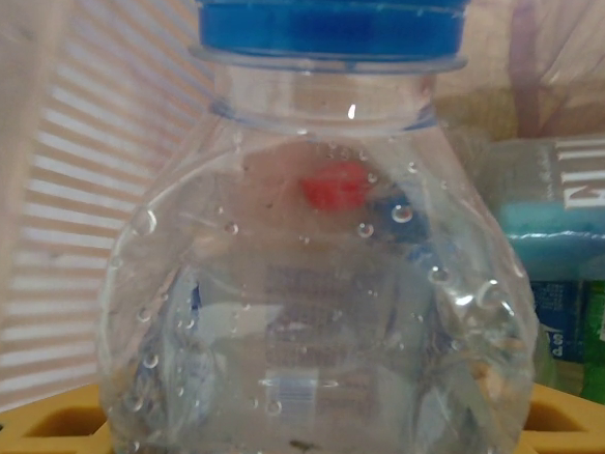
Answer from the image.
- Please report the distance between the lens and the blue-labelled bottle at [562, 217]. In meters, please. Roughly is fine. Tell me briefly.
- Approximately 0.15 meters.
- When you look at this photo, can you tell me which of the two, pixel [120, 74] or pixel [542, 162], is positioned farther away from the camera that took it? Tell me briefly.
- Pixel [542, 162] sits farther back.
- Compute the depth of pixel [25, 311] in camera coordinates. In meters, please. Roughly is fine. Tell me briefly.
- That's 0.09 meters.
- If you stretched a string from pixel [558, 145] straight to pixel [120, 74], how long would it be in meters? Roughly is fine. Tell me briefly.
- About 0.16 meters.
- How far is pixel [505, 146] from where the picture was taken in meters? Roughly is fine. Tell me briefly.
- It's roughly 0.17 meters from the lens.
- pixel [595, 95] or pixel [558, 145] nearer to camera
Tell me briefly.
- That would be pixel [558, 145].
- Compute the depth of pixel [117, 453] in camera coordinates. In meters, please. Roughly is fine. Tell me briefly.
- It's about 0.06 meters away.
